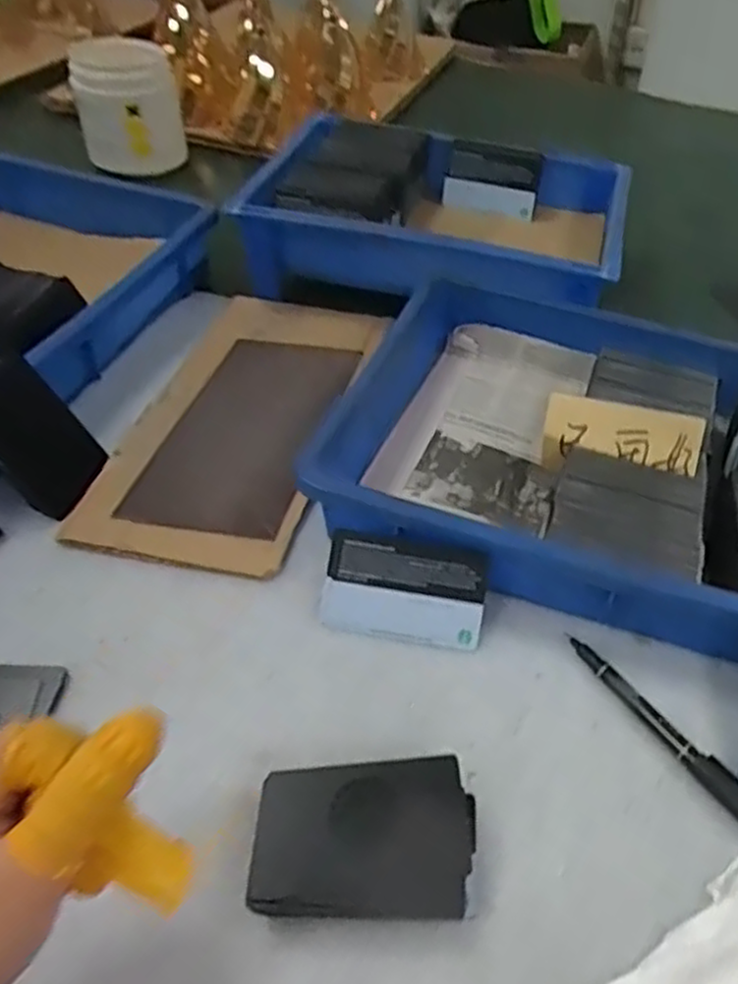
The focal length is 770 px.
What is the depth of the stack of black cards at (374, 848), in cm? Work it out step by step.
Edge pixels: (253, 837), (476, 837)
True span ≈ 9.7 cm
Apparent span = 476 - 253 = 223 px
Distance from the camera = focal length × true span / apparent span = 770 × 9.7 / 223 = 33.5 cm
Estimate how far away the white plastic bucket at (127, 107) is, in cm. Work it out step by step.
Edge pixels: (129, 38), (129, 177)
True span ≈ 13.9 cm
Apparent span = 177 - 38 = 139 px
Distance from the camera = focal length × true span / apparent span = 770 × 13.9 / 139 = 77.0 cm
